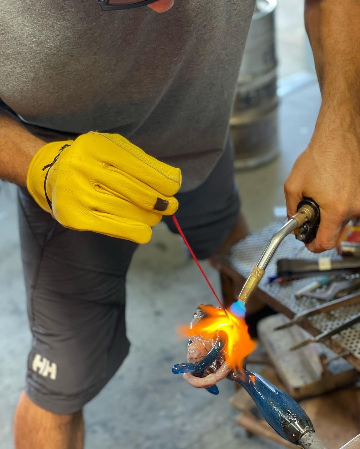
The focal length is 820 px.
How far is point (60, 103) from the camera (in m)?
1.143
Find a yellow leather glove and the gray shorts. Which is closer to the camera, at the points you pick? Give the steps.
Yellow leather glove: at (103, 186), depth ≈ 100.5 cm
Gray shorts: at (97, 290), depth ≈ 125.7 cm
Comparison: 100.5 < 125.7
Closer to the camera: yellow leather glove
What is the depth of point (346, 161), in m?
1.093
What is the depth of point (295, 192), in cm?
109.8
